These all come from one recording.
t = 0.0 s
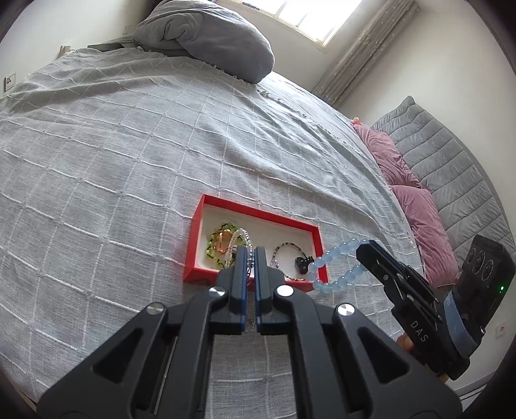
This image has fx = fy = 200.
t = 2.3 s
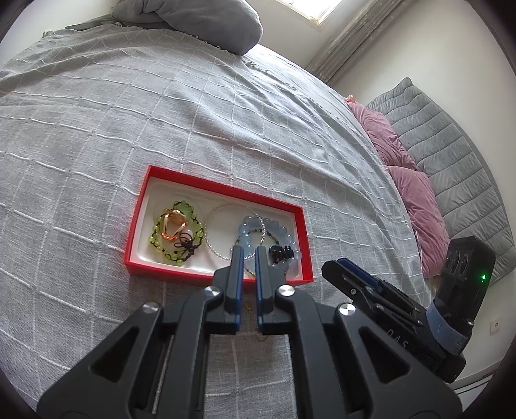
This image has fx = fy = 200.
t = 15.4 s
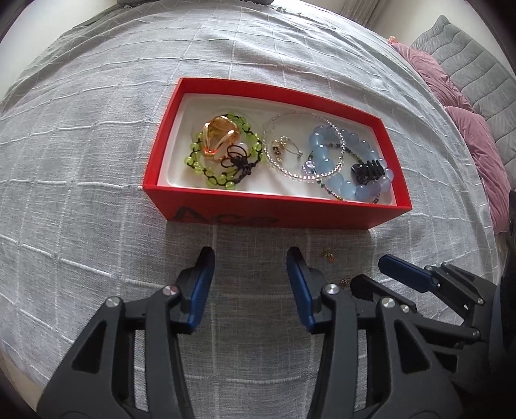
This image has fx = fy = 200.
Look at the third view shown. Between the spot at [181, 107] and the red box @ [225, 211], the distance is 3 inches.
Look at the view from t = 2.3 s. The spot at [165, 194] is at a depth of 7 inches.
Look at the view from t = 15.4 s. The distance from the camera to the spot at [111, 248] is 5 inches.
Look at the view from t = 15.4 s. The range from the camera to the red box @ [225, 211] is 5 inches.
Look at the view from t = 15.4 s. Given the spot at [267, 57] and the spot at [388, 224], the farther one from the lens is the spot at [267, 57].
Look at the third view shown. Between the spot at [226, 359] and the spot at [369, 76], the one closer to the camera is the spot at [226, 359].
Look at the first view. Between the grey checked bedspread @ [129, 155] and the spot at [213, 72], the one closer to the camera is the grey checked bedspread @ [129, 155].
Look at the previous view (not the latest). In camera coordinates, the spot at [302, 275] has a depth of 8 inches.
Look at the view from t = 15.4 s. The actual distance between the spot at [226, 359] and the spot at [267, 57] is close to 14 inches.
